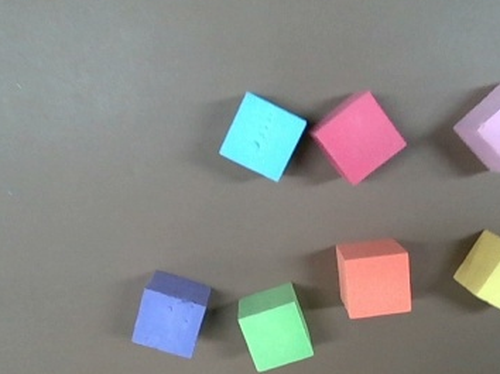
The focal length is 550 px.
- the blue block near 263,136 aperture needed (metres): 0.06
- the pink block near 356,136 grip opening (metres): 0.06
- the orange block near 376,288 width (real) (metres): 0.07
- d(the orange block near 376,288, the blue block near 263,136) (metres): 0.18
